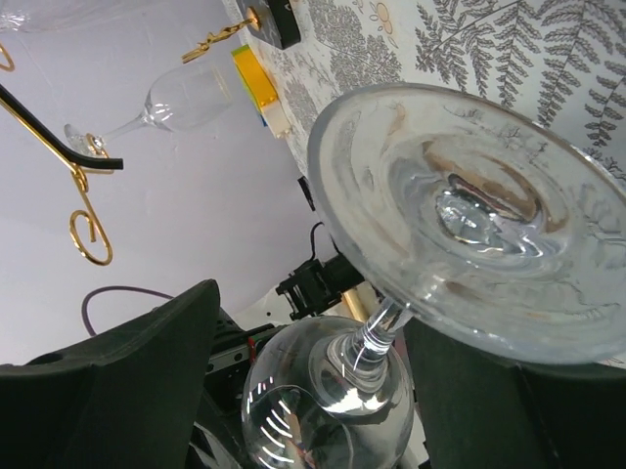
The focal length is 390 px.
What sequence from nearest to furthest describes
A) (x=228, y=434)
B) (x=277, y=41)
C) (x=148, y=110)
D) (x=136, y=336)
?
(x=136, y=336) → (x=228, y=434) → (x=277, y=41) → (x=148, y=110)

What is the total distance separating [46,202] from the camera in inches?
28.59

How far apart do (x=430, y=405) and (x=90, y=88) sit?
0.778 meters

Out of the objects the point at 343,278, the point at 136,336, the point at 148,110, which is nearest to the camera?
the point at 136,336

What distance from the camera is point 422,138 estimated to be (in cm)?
12.0

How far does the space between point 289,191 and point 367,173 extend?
0.789 m

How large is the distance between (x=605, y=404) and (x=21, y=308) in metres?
1.035

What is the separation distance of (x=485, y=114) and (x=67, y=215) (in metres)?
0.832

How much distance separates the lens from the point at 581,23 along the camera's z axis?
0.356 ft

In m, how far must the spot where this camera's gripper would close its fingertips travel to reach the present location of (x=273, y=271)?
0.854

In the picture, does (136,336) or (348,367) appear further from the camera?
(348,367)

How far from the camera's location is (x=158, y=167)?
77.4cm

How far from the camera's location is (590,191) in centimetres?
10.8

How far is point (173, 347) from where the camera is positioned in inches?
3.81

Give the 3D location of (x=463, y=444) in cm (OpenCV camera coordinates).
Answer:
(3.3, 4.6, 8.5)

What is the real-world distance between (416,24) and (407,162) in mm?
102

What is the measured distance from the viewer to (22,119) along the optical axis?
1.161 feet

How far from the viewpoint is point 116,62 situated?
66.8cm

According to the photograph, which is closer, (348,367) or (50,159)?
(348,367)

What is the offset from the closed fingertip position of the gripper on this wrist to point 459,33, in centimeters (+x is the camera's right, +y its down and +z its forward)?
(6.1, -10.3, 0.7)

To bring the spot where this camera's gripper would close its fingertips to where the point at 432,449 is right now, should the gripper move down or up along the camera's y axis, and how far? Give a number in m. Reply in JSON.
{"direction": "down", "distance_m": 0.040}

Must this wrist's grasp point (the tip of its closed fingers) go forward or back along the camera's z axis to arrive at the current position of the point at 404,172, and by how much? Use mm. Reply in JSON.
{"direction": "back", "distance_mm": 33}

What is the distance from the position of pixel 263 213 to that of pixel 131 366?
0.835 metres

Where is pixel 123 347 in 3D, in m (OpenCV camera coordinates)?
(-0.040, 0.023, 0.081)

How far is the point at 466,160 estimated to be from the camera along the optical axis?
116 millimetres

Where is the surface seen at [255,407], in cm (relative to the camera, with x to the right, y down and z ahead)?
(-2.6, 7.8, 17.6)

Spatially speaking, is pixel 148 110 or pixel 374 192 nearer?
pixel 374 192
